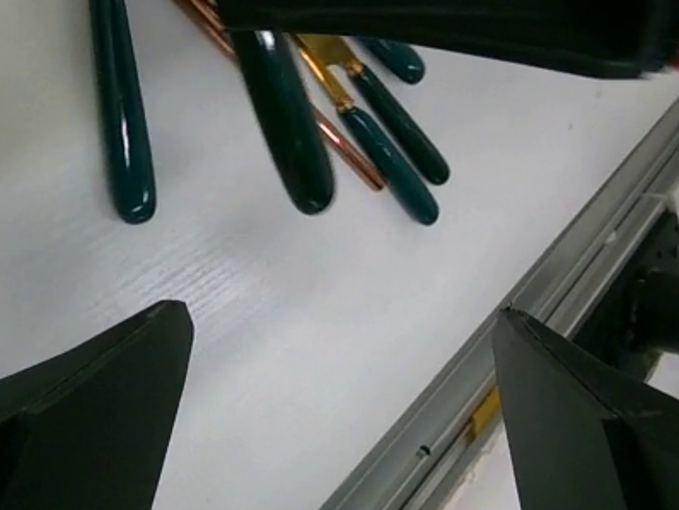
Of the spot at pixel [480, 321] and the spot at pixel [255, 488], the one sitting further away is the spot at pixel [480, 321].
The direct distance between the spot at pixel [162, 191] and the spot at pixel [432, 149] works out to 15 centimeters.
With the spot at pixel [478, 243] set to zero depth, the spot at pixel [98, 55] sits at -17 centimeters.
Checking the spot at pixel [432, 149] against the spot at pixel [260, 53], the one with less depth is the spot at pixel [260, 53].
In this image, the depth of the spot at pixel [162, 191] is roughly 25 centimeters.
